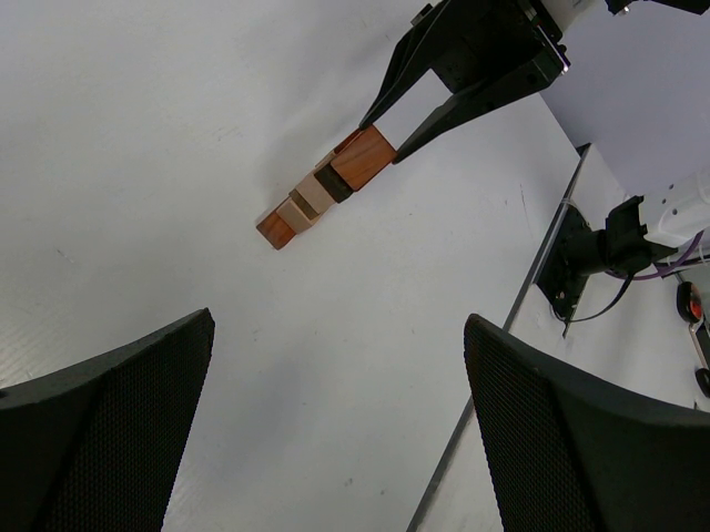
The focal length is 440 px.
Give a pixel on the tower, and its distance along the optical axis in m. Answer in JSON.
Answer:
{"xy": [316, 198], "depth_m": 0.348}

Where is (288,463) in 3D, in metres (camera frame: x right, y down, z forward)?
(-0.054, 0.164, 0.364)

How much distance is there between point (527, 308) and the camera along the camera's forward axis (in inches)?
23.35

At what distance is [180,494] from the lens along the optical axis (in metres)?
0.313

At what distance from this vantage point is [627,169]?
825mm

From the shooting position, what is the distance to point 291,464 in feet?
1.197

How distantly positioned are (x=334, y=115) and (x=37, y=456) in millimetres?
456

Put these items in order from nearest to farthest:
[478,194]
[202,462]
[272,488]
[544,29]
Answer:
[544,29]
[202,462]
[272,488]
[478,194]

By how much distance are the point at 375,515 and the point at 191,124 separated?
0.392 metres

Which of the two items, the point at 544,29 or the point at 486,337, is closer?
the point at 486,337

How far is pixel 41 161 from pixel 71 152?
2.1 cm

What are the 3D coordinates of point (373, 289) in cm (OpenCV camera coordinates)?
(2.1, 2.2, 45.5)

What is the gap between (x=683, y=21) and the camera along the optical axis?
63.7 cm

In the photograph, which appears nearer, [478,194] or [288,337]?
[288,337]

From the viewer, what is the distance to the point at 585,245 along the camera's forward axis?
2.084 feet

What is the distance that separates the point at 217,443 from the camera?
0.336 m

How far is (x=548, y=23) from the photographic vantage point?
25.5 cm

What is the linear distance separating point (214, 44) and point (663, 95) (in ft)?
2.352
